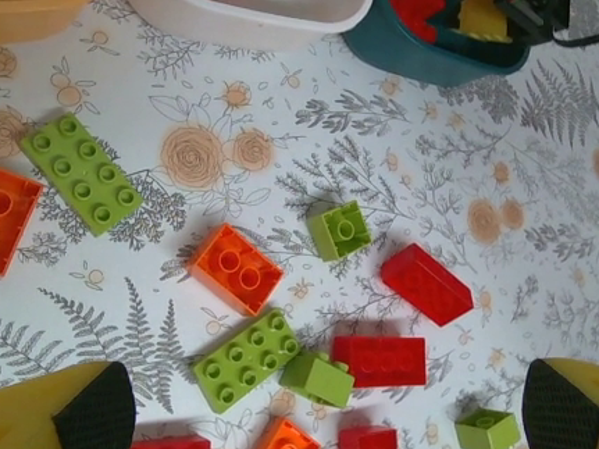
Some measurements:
Q: Which is the more faraway one, the spot at [353, 10] or the spot at [476, 310]?
A: The spot at [476, 310].
Q: What is the direct line distance between the spot at [448, 15] and the spot at [143, 237], in meters?
A: Around 0.295 m.
Q: Give the depth of the spot at [448, 15] relative to the camera. Use meters.
A: Around 0.424 m.
Q: What is the distance between the camera and the spot at [496, 402], in meters?
A: Around 0.435 m.
Q: Camera-wise, the spot at [284, 439] or the spot at [399, 139], which is closer?
A: The spot at [284, 439].
Q: Measure the straight-line distance from the spot at [353, 10] to the spot at [496, 402]. Use meters.
A: Around 0.320 m.
Q: In this picture, how far from the camera is the spot at [143, 237], in meters?
A: Around 0.313 m.
Q: The spot at [476, 310] to the spot at [399, 139], how far, in meters?
A: Around 0.152 m.
